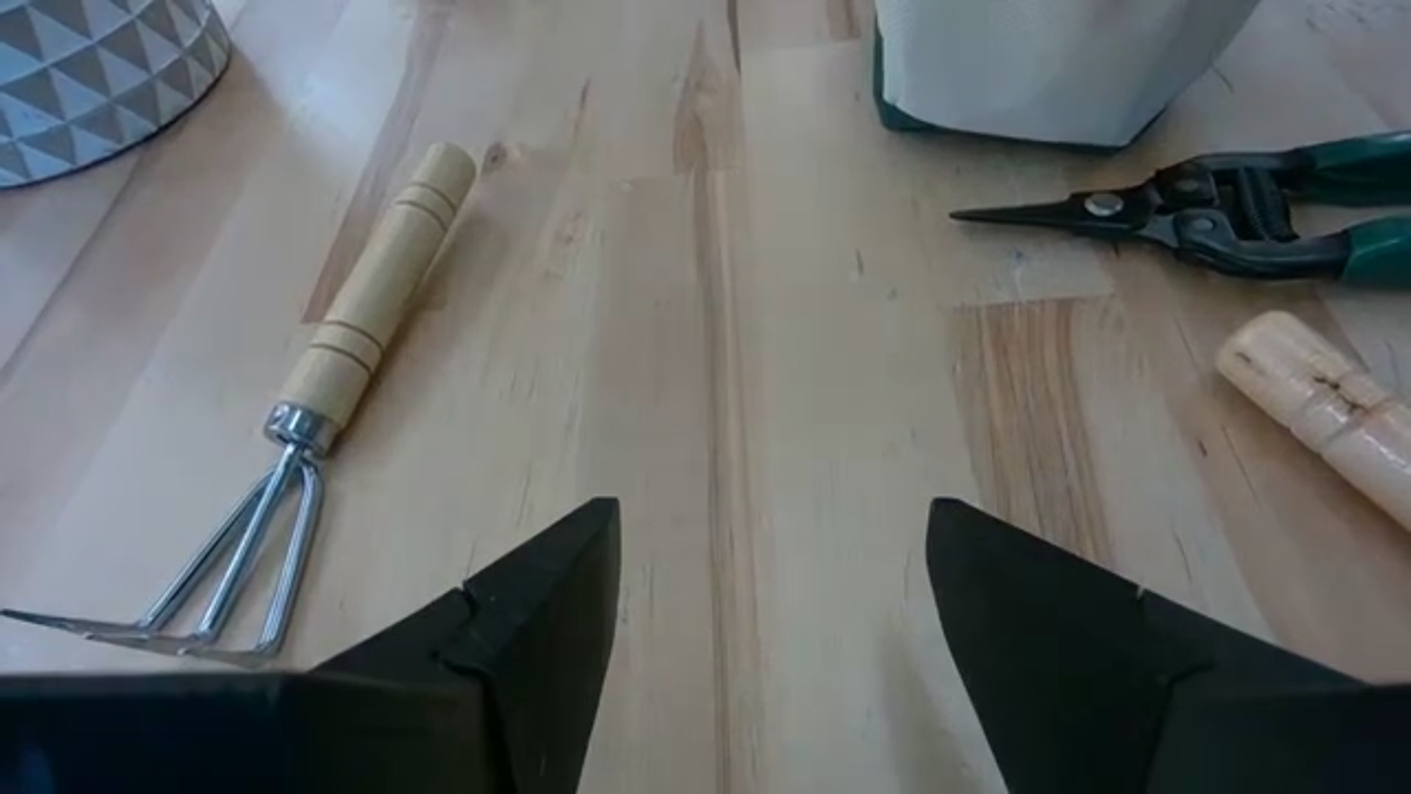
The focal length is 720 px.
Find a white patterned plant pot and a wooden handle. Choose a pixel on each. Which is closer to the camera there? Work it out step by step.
White patterned plant pot: pixel (111, 62), depth ≈ 25.6 cm
Wooden handle: pixel (1282, 362), depth ≈ 14.2 cm
Comparison: 14.2 < 25.6
Closer: wooden handle
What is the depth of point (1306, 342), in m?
0.14
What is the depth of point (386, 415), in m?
0.18
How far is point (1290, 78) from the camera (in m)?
0.21
